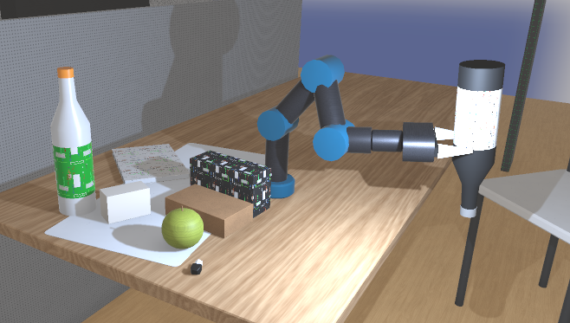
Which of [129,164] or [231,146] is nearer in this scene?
[129,164]

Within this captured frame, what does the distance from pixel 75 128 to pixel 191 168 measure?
0.861ft

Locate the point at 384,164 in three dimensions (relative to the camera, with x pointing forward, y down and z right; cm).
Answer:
(145.9, 0.9, 26.6)

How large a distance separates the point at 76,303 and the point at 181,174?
684mm

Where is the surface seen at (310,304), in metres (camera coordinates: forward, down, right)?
(0.855, 0.227, 0.040)

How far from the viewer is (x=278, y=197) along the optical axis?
3.986 feet

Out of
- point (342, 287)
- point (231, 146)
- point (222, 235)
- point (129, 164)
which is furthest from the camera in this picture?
point (231, 146)

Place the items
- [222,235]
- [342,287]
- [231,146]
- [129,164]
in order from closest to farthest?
[342,287]
[222,235]
[129,164]
[231,146]

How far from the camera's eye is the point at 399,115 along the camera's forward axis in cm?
193.5

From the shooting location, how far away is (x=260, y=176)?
3.624 feet

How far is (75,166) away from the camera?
104.9 centimetres

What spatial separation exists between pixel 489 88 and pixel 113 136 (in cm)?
113.2

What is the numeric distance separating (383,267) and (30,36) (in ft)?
4.893

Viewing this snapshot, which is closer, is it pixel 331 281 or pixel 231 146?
pixel 331 281

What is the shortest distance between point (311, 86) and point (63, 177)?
21.06 inches

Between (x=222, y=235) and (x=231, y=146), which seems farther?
(x=231, y=146)

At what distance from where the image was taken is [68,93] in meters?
1.018

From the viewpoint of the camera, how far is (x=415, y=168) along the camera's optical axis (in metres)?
1.446

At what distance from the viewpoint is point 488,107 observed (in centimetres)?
96.7

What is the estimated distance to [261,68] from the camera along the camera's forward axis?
7.927ft

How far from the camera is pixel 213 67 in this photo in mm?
2069

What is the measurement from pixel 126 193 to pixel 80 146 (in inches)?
5.12

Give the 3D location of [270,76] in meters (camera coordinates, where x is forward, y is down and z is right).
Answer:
(2.515, -0.400, -0.068)
